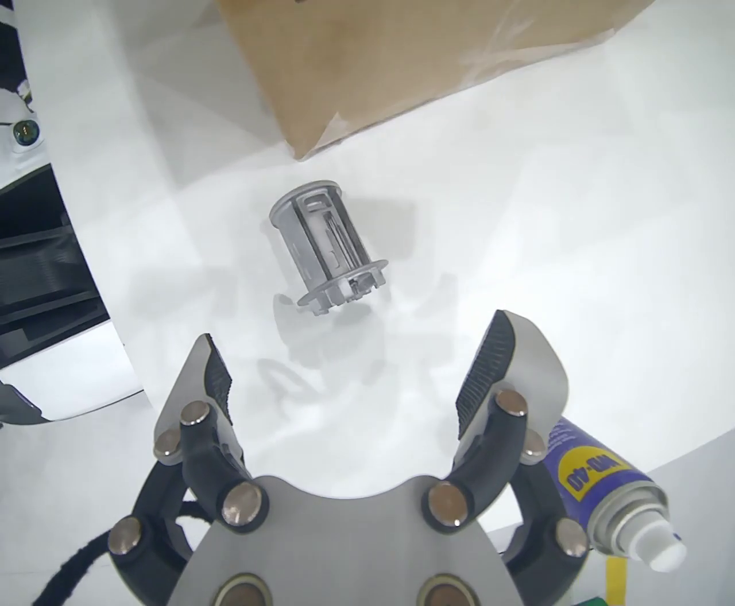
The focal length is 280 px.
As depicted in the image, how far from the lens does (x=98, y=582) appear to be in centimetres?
95.4

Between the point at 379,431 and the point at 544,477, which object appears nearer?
the point at 544,477

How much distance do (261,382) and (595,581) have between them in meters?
1.70

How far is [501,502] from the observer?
224 millimetres

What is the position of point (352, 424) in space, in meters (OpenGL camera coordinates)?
(-0.006, -0.090, -0.212)

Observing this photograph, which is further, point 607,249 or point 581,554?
point 607,249

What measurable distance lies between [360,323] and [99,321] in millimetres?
544

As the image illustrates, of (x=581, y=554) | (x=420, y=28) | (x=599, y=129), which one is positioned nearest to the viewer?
(x=581, y=554)

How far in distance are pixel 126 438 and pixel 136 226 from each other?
100.9cm

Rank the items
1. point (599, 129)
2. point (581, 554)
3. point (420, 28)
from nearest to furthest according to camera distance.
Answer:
point (581, 554), point (420, 28), point (599, 129)

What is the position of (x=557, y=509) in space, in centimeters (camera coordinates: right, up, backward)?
(5.1, -5.2, -6.8)

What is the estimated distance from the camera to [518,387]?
80 mm

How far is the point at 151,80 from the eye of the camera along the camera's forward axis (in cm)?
17.4

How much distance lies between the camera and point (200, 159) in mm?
183

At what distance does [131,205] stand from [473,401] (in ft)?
0.80

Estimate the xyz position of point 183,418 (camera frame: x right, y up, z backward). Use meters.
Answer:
(-0.051, -0.032, -0.079)

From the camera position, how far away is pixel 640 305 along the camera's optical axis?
0.20 m

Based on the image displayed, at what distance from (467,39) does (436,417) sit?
234mm

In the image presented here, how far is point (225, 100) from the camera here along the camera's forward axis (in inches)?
6.97

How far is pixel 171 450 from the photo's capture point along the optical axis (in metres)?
0.08

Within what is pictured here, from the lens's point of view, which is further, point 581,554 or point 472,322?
point 472,322

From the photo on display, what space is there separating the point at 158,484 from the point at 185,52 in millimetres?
253

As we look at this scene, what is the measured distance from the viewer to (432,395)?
20.9 cm
